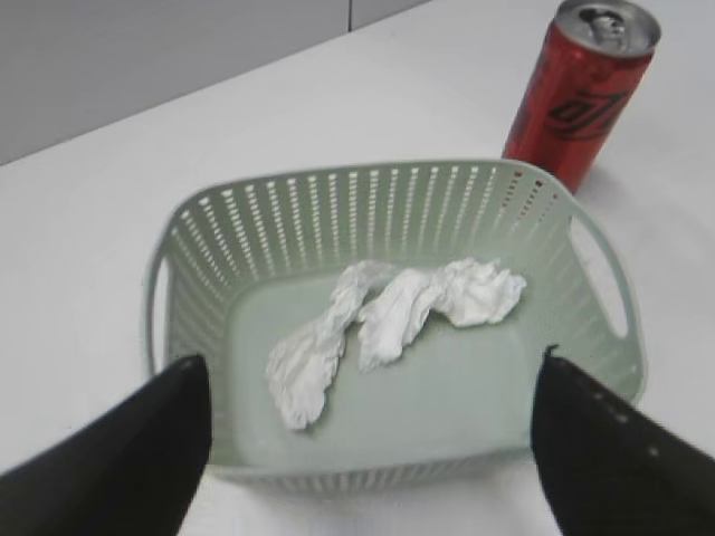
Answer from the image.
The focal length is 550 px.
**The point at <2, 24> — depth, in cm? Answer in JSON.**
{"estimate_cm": 33.0}

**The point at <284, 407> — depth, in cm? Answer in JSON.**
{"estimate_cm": 29.7}

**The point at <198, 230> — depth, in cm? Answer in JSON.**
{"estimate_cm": 29.3}

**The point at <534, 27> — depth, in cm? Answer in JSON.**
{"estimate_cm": 51.6}

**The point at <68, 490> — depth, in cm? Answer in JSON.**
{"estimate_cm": 7.0}

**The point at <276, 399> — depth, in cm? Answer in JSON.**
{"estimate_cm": 30.0}

